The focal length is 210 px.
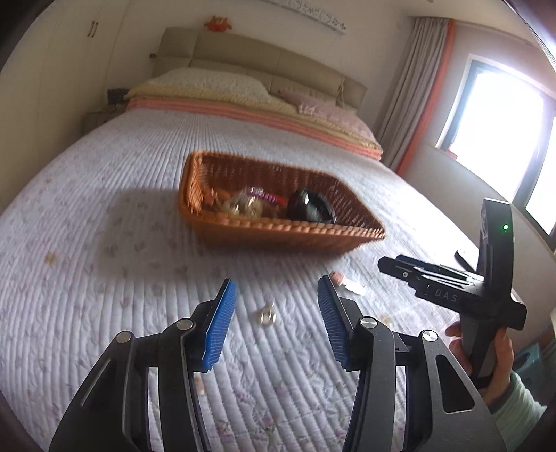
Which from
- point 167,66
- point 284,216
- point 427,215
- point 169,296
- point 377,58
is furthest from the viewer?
point 377,58

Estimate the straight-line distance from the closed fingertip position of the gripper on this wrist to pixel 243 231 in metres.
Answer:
0.088

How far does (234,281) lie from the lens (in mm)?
220

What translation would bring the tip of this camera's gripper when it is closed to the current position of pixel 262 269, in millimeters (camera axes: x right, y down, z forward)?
(-18, 11, 116)

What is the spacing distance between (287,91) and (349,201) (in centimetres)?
135.8

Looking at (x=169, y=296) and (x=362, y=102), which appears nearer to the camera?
(x=169, y=296)

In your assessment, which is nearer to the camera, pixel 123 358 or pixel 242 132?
pixel 123 358

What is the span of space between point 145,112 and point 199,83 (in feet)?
1.184

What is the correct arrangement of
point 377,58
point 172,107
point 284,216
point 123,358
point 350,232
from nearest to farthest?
point 123,358
point 350,232
point 284,216
point 172,107
point 377,58

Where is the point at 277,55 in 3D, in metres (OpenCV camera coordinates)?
(-0.003, -1.391, 1.287)

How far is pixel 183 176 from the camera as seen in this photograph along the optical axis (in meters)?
0.233

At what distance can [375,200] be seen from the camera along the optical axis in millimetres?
610

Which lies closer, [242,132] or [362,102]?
[242,132]

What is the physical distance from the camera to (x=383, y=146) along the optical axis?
6.544ft

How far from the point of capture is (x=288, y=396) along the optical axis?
138mm

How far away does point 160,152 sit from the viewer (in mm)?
415

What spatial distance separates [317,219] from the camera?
290 millimetres

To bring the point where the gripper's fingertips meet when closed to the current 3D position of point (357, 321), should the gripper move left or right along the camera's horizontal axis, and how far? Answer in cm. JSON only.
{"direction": "right", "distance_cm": 3.2}

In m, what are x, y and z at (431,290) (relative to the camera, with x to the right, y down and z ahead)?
(0.123, 0.048, 0.134)

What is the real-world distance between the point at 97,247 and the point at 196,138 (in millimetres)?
492

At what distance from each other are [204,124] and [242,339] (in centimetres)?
80.8

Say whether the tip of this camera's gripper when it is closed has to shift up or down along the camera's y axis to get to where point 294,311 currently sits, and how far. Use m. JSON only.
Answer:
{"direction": "down", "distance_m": 0.051}

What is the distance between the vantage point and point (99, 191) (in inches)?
9.73

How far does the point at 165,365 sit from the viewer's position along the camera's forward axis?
2.01 inches

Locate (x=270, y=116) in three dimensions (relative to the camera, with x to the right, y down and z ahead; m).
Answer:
(-0.044, -0.640, 1.089)

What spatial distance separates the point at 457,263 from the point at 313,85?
67.74 inches

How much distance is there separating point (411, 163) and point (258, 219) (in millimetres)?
2137
